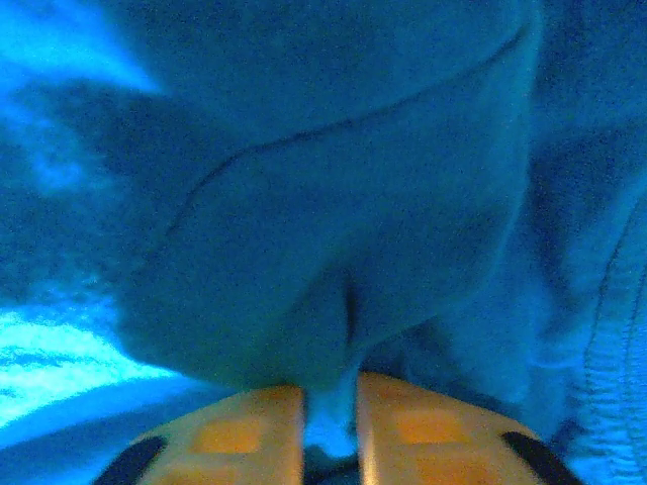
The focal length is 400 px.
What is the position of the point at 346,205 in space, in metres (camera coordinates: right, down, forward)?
(0.004, -0.007, 0.074)

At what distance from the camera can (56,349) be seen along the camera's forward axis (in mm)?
77

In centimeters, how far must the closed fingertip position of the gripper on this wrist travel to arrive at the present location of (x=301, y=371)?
1.4

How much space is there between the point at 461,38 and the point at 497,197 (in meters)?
0.029

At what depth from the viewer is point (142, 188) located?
71 mm

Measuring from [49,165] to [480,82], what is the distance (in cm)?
7.5

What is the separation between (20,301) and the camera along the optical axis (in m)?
0.072

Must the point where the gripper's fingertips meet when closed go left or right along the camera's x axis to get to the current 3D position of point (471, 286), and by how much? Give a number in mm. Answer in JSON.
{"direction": "right", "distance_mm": 28}

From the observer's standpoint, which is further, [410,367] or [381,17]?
[410,367]

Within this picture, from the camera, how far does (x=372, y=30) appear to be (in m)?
0.062

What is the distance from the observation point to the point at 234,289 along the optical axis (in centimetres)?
7.6

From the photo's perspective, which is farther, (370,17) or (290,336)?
(290,336)

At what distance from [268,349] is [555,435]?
0.073 metres

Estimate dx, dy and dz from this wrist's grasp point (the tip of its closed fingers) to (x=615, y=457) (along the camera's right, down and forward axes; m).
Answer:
(0.068, 0.016, 0.001)

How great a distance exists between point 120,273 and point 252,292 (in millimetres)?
26

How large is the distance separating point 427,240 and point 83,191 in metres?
0.064

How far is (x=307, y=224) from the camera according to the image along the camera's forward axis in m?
0.074

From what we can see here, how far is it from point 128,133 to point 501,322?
82 millimetres

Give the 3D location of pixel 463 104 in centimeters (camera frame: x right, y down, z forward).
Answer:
(2.4, -2.4, 6.9)

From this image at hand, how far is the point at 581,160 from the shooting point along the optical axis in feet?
0.242

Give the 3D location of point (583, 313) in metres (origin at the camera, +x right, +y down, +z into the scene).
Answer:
(0.054, 0.015, 0.082)

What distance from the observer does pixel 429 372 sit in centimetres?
8.8

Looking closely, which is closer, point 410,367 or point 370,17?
point 370,17

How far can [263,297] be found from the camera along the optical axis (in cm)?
7.7
